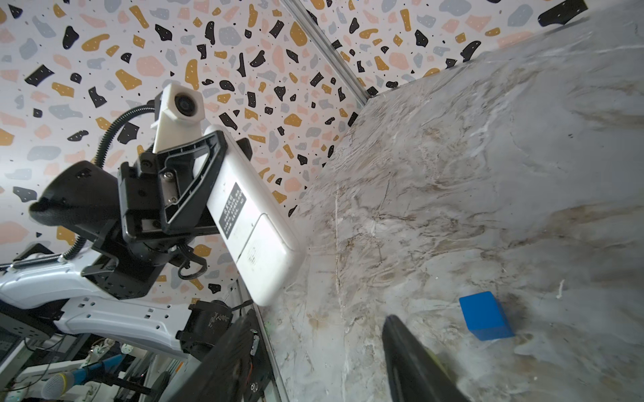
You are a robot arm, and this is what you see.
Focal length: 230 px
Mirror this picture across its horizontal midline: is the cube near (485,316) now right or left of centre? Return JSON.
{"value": "right"}
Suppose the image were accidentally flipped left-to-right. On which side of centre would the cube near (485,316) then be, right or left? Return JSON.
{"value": "left"}
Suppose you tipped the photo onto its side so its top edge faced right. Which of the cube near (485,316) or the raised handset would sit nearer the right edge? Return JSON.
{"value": "the raised handset"}
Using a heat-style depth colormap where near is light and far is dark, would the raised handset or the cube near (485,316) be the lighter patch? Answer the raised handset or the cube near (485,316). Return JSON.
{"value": "the raised handset"}
